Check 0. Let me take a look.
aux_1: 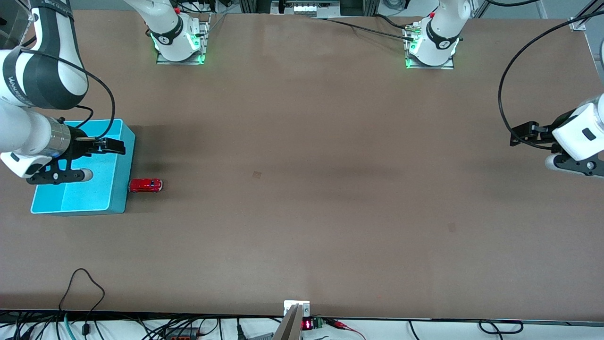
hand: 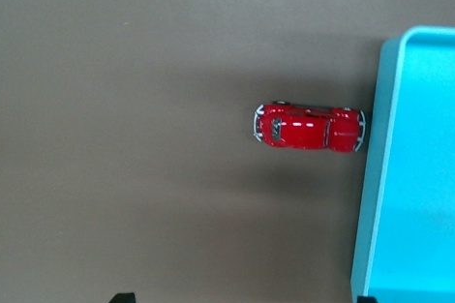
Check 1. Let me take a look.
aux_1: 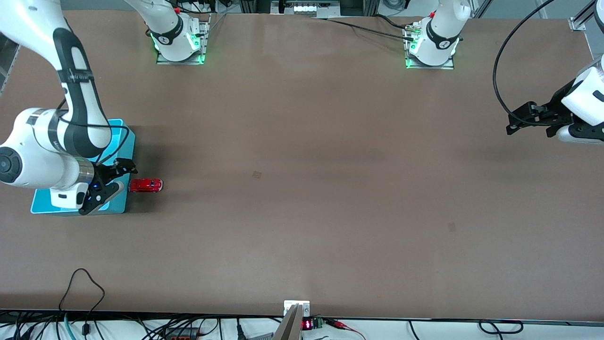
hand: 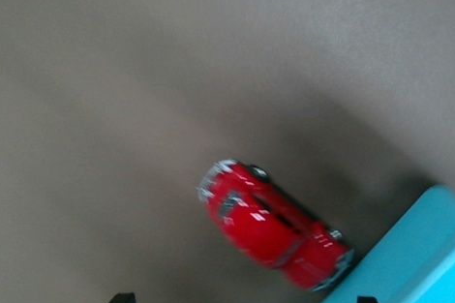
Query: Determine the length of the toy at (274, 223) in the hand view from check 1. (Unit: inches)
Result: roughly 4.8 in
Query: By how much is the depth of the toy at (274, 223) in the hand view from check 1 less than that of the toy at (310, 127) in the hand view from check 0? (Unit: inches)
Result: 5.1 in
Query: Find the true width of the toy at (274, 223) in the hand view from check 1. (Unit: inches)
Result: roughly 2.0 in
